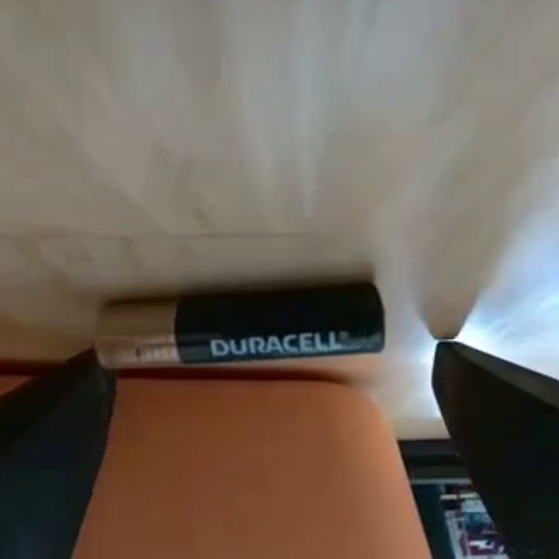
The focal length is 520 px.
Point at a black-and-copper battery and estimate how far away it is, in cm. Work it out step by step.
Location: (246, 348)
Endpoints: (94, 338), (383, 316)
Span in the image = sqrt((383 - 94)^2 + (338 - 316)^2) = 290 px
True span ≈ 4.8 cm
Depth = focal length * true span / span in the image = 520 * 4.8 / 290 = 8.6 cm
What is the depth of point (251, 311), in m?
0.085
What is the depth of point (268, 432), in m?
0.130
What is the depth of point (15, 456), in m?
0.064
